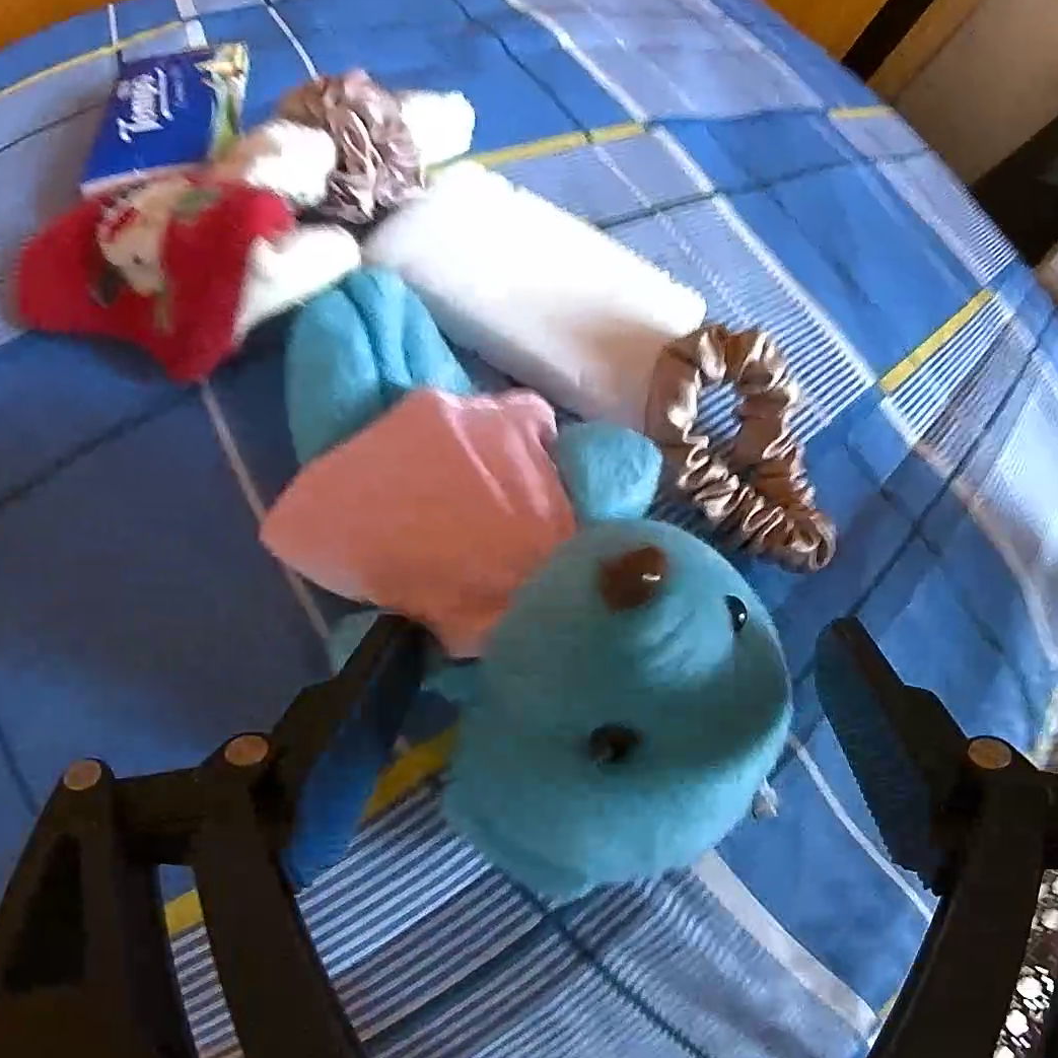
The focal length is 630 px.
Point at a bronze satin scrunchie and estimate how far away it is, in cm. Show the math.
Position in the image: (744, 456)
Endpoints: (685, 335), (802, 569)
Apparent size = sqrt((802 - 685)^2 + (569 - 335)^2) = 262 px
True size ≈ 7.3 cm
Depth = focal length * true size / apparent size = 630 * 7.3 / 262 = 17.6 cm
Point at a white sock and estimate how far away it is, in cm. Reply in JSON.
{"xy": [444, 122], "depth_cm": 18.7}
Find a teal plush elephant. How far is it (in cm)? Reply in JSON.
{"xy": [622, 720], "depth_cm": 9.4}
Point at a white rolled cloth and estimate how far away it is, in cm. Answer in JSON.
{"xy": [541, 294], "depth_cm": 17.7}
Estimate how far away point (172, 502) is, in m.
0.127
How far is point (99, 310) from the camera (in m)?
0.126
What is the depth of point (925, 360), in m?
0.269
